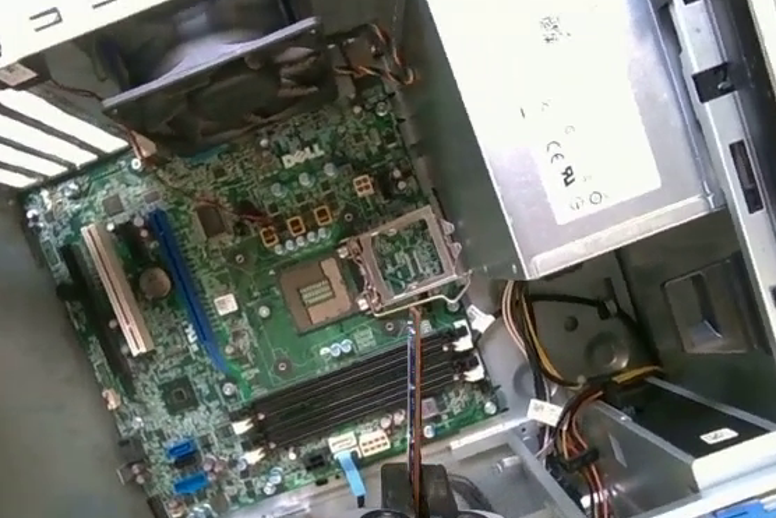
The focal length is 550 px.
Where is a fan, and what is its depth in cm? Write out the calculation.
Position in the image: (208, 70)
Edges: (103, 107), (321, 25)
Size in the image = √((321 − 103)² + (107 − 25)²) = 233 px
True size ≈ 8.9 cm
Depth = focal length × true size ÷ size in the image = 550 × 8.9 ÷ 233 = 21.0 cm
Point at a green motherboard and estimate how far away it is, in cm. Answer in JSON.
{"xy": [242, 286], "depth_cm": 35.6}
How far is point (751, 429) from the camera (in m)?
0.226
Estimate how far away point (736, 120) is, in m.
0.197
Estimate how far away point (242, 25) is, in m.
0.208
